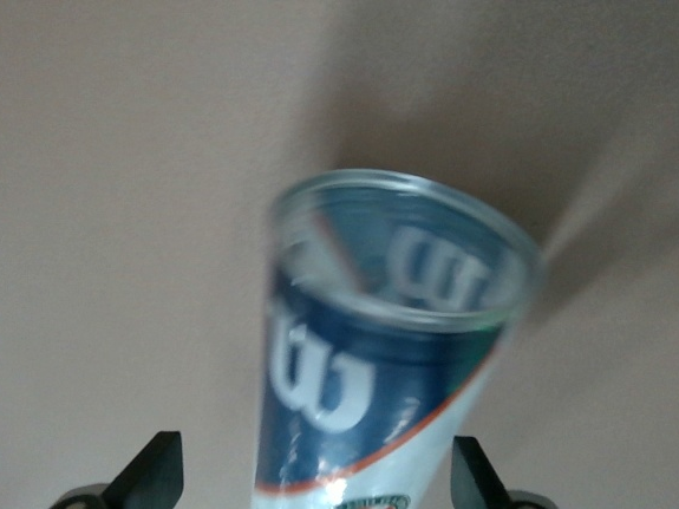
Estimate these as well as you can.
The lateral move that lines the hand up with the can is 2.6 cm to the right.
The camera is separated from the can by 12.6 cm.
